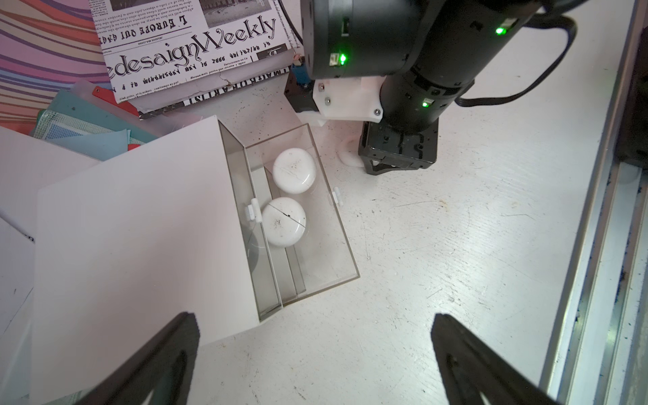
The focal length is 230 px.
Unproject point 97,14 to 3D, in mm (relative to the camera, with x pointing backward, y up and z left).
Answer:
(-305, 234, 308)

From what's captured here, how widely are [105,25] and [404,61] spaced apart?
1.336 ft

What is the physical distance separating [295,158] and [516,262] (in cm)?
27.7

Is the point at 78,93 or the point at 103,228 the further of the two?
the point at 78,93

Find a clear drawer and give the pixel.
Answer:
[337, 252]

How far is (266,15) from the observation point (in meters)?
0.329

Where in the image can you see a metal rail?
(596,211)

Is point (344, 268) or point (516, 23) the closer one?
point (516, 23)

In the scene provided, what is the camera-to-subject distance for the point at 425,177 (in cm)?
29.8

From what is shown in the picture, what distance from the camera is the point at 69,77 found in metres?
0.364

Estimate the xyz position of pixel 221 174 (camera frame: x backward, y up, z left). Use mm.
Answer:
(-174, 17, 79)

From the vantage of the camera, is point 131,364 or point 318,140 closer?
point 131,364

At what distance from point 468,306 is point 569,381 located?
108 millimetres

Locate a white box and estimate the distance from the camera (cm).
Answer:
(139,238), 17.1 cm

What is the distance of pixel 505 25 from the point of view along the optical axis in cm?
12.1

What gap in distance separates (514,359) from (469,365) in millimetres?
252

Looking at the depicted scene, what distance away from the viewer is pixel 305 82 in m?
0.217

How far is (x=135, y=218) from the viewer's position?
0.175 meters

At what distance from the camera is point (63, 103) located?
0.344 metres

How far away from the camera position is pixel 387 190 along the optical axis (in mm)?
300
